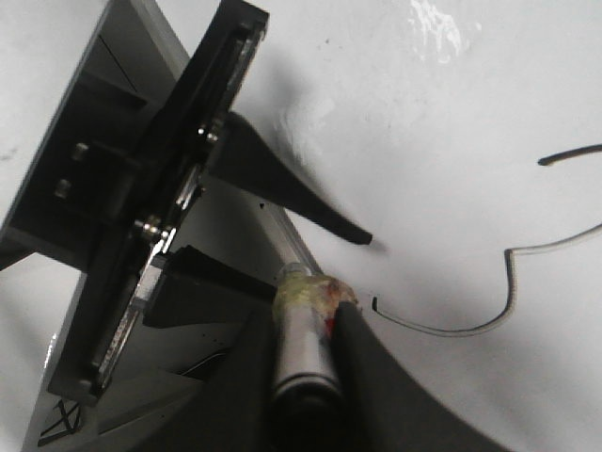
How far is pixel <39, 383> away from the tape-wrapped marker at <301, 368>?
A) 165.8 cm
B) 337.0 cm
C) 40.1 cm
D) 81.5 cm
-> C
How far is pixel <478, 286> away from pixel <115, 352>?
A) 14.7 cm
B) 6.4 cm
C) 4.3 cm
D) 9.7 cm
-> A
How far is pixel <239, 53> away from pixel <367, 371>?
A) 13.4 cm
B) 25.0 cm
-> A
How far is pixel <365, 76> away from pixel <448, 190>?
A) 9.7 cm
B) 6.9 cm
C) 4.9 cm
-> B
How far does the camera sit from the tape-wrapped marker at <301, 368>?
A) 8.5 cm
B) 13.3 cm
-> A
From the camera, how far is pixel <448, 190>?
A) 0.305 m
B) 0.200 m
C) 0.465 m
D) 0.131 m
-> B
